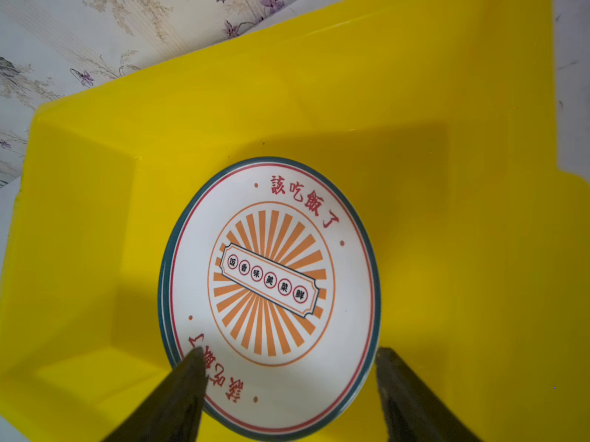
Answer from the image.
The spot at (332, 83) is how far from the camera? Roughly 147 mm.
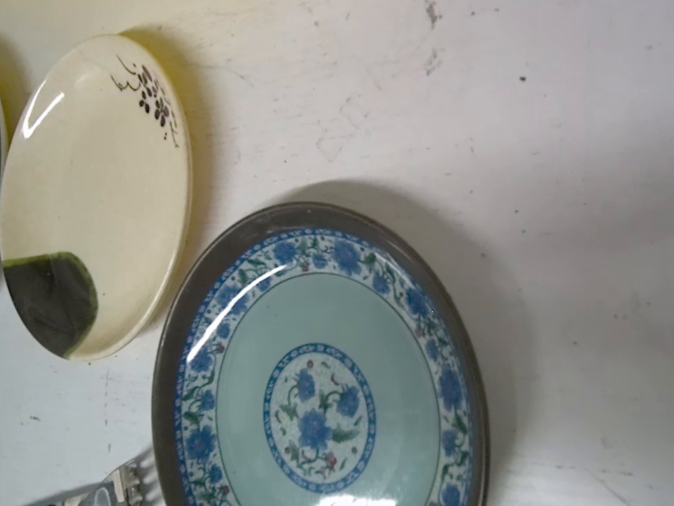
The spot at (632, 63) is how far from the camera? Roughly 134 mm.
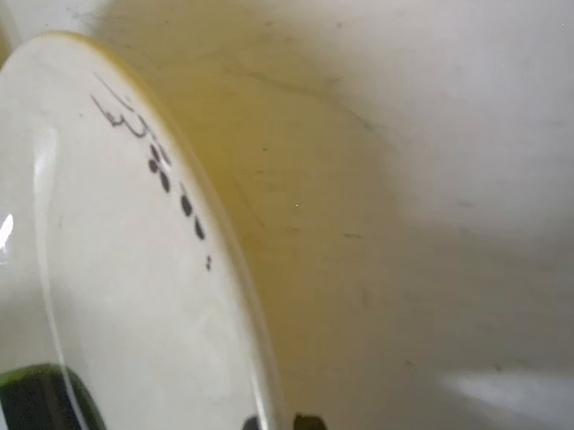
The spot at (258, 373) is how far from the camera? Roughly 78 mm.
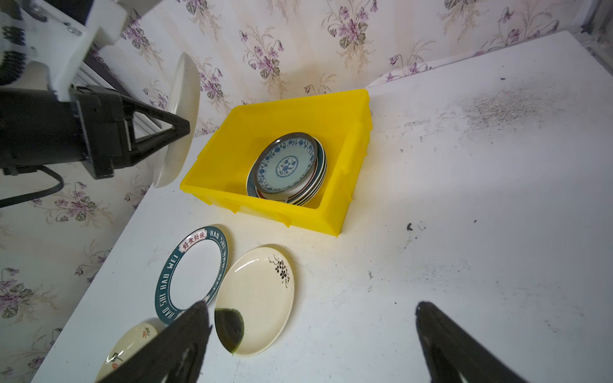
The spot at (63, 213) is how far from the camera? Roughly 597 mm.
